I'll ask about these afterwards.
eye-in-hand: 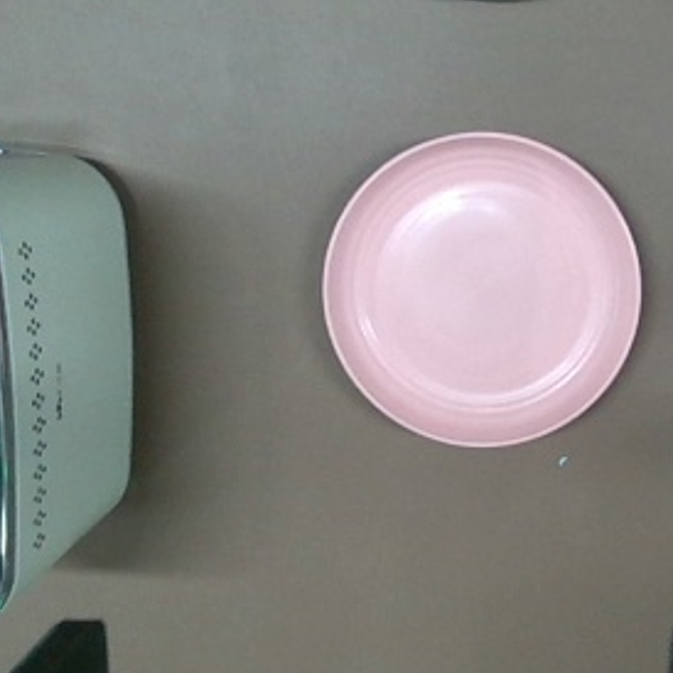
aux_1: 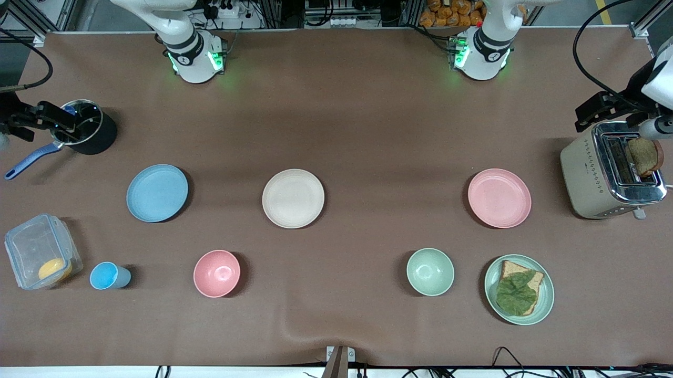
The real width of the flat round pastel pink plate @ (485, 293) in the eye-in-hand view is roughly 20.3 cm.
